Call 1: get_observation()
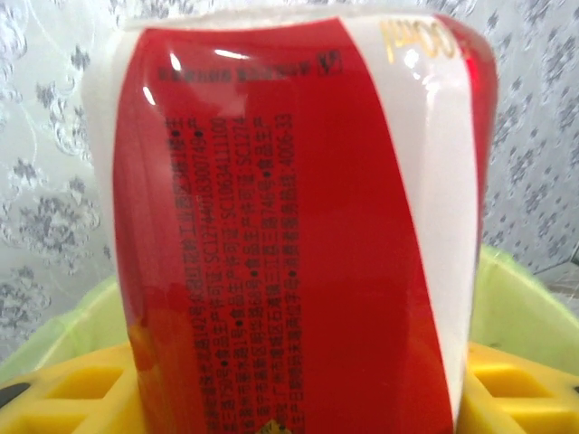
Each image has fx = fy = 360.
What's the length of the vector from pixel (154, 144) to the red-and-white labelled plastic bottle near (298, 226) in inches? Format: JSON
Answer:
{"result_in": 0.9}
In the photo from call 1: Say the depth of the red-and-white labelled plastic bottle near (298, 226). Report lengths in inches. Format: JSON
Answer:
{"result_in": 2.1}
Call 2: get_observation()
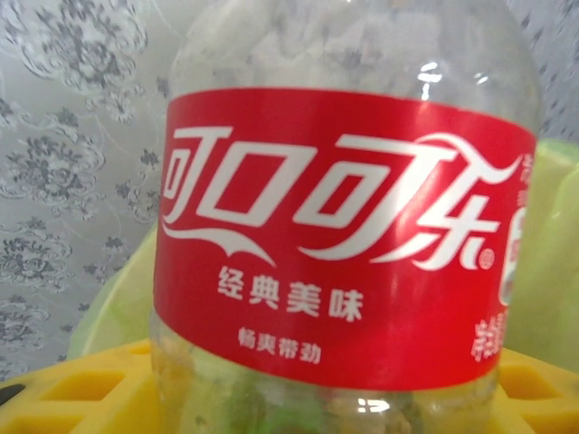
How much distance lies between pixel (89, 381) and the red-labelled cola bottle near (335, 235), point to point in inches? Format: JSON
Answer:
{"result_in": 2.3}
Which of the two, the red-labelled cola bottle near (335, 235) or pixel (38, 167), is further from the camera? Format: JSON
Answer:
{"result": "pixel (38, 167)"}
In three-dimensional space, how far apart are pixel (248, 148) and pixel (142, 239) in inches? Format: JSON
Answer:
{"result_in": 11.0}
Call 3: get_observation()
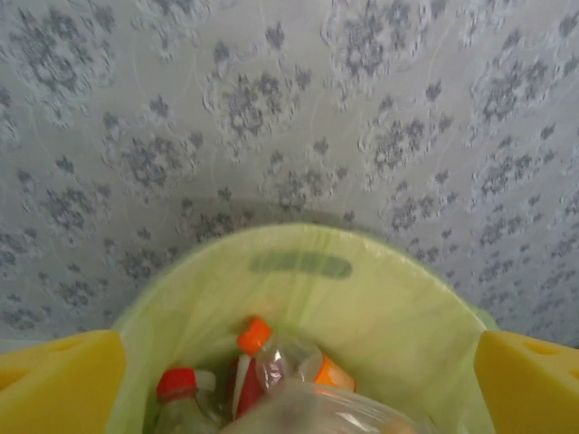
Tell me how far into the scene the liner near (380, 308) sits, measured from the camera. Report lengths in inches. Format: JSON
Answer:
{"result_in": 11.8}
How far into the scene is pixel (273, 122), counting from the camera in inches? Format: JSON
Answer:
{"result_in": 9.7}
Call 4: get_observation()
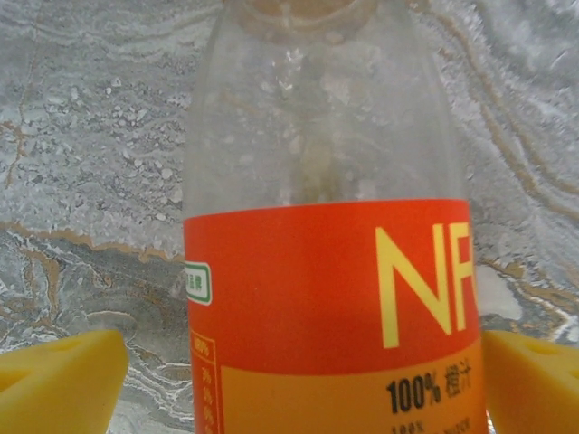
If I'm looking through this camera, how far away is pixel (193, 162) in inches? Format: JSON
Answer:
{"result_in": 4.3}
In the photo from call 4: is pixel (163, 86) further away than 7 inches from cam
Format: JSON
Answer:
{"result": false}
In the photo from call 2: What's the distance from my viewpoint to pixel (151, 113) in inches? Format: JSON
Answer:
{"result_in": 9.0}
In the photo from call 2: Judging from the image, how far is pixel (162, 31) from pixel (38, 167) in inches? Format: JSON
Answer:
{"result_in": 4.6}
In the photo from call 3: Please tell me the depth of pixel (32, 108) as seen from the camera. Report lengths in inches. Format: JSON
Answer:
{"result_in": 8.6}
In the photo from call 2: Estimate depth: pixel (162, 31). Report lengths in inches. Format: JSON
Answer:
{"result_in": 7.8}
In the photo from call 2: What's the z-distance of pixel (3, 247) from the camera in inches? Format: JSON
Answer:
{"result_in": 9.8}
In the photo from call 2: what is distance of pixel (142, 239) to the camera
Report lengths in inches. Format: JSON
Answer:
{"result_in": 11.8}
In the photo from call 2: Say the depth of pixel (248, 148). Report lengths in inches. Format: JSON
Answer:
{"result_in": 2.0}
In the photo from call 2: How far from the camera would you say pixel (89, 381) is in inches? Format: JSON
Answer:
{"result_in": 2.8}
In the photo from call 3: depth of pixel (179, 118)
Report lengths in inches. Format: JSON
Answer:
{"result_in": 9.3}
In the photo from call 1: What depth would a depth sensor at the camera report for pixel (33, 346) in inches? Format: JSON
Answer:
{"result_in": 6.7}
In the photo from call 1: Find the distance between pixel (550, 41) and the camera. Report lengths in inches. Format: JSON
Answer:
{"result_in": 14.4}
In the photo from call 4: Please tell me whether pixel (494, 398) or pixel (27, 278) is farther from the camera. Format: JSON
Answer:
{"result": "pixel (27, 278)"}
